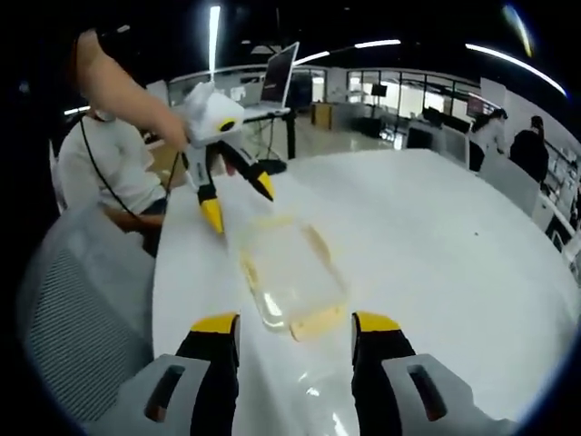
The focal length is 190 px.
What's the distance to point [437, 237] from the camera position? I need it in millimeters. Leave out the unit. 283
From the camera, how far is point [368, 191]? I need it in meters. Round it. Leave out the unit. 0.41
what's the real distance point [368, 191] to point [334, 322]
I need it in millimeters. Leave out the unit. 318
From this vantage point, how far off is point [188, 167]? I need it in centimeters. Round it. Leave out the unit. 23
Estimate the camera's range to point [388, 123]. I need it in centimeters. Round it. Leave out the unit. 378
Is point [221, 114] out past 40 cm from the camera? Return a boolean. False
